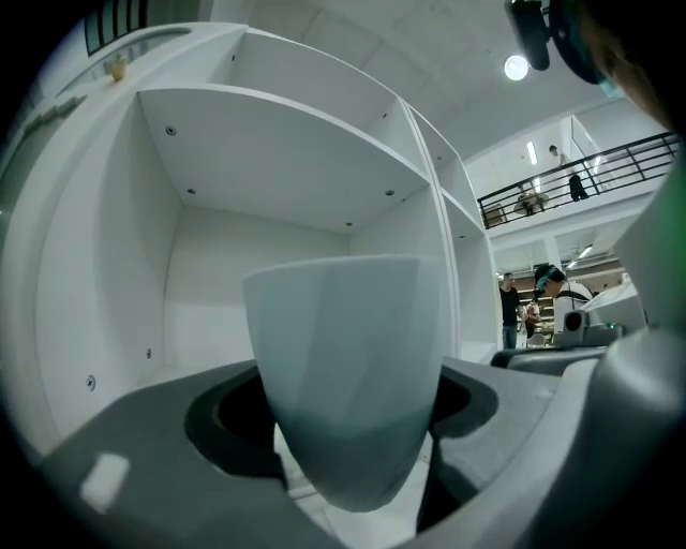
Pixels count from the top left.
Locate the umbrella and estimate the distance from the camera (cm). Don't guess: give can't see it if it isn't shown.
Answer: can't see it
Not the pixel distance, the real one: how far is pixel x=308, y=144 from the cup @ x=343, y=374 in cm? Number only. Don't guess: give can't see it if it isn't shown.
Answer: 21.7
